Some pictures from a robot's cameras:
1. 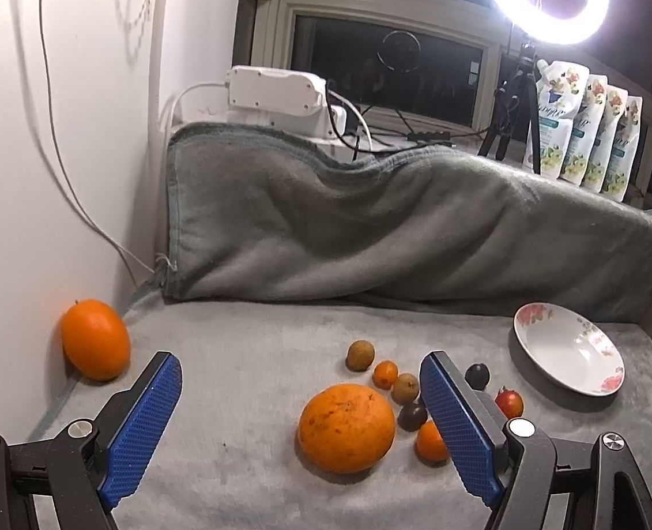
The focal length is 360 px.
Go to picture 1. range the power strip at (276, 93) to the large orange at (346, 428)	14.2in
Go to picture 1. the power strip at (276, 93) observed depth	15.1in
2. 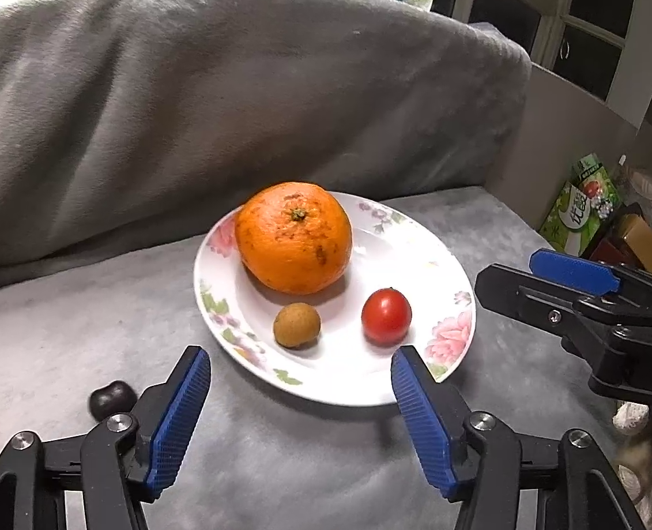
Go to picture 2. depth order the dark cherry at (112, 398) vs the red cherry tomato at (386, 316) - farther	the red cherry tomato
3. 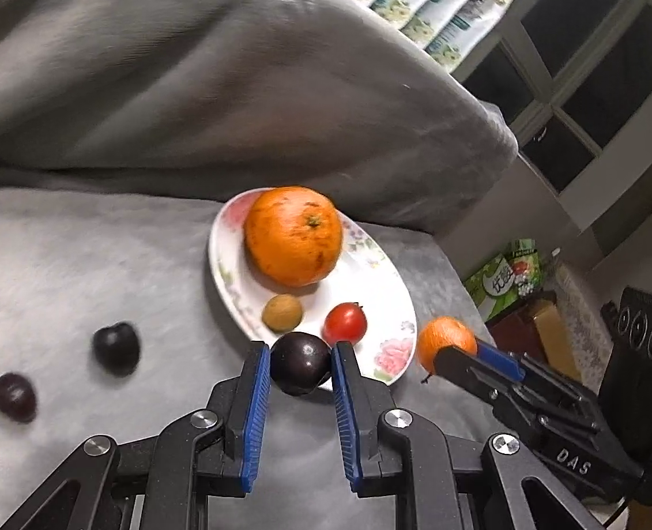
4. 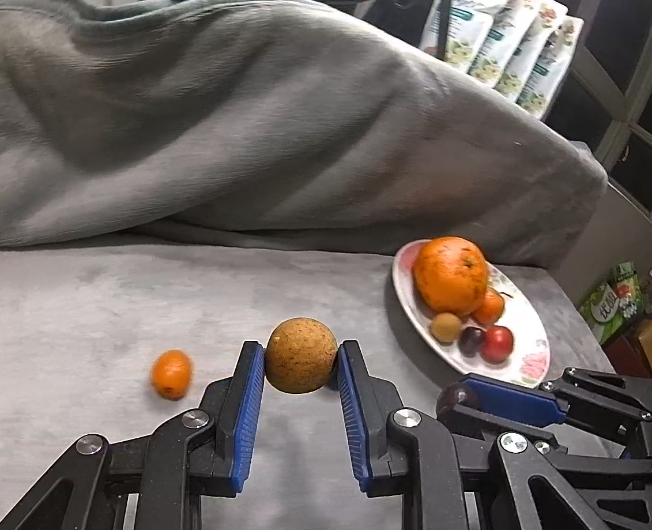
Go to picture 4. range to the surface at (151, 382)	7.1in
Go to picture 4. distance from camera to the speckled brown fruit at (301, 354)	4.7in
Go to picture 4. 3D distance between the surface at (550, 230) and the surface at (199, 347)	18.9in
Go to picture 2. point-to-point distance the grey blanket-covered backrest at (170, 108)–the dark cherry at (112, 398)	6.6in
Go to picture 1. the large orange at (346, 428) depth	8.9in
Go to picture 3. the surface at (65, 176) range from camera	7.8in
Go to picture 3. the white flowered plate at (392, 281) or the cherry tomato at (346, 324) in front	the cherry tomato
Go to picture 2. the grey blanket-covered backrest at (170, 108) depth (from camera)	7.4in
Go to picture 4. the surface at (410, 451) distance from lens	2.9in
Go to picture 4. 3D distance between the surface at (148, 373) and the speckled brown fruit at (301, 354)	4.7in
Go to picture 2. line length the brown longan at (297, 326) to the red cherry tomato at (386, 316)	2.1in
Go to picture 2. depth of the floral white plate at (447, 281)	9.5in
